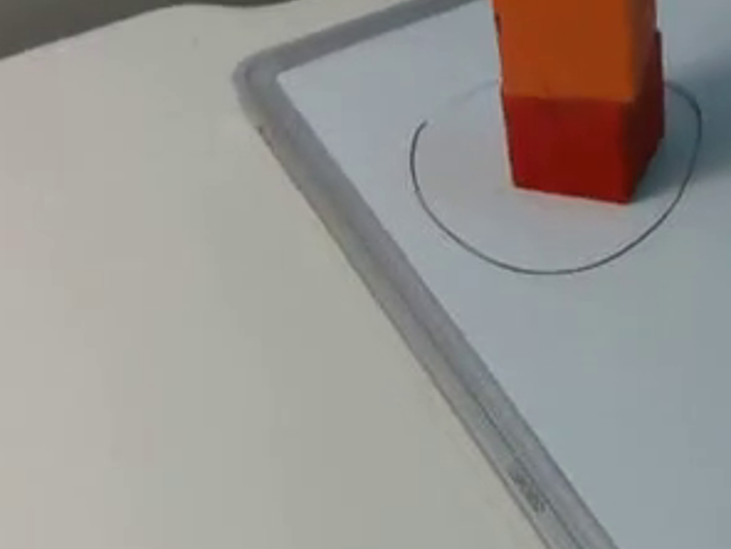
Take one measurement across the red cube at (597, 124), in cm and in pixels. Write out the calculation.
Physical size: about 6.3 cm
Endpoints: (508, 134), (662, 117)
Size in pixels = sqrt((662 - 508)^2 + (134 - 117)^2) = 155 px
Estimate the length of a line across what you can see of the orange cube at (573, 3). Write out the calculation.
Physical size: about 5.8 cm
Endpoints: (492, 3), (653, 3)
Size in pixels = 653 - 492 = 161 px
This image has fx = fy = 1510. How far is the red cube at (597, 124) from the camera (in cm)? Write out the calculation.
Distance = focal length * physical size / size in pixels = 1510 * 6.3 / 155 = 61.4 cm
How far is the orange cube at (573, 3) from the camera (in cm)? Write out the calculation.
Distance = focal length * physical size / size in pixels = 1510 * 5.8 / 161 = 54.4 cm
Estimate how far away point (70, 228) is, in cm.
63.6
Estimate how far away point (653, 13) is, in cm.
56.4
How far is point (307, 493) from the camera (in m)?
0.527
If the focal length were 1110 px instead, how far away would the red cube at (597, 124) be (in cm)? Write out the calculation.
Distance = focal length * physical size / size in pixels = 1110 * 6.3 / 155 = 45.1 cm
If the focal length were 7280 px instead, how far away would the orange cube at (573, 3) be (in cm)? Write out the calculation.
Distance = focal length * physical size / size in pixels = 7280 * 5.8 / 161 = 262.3 cm
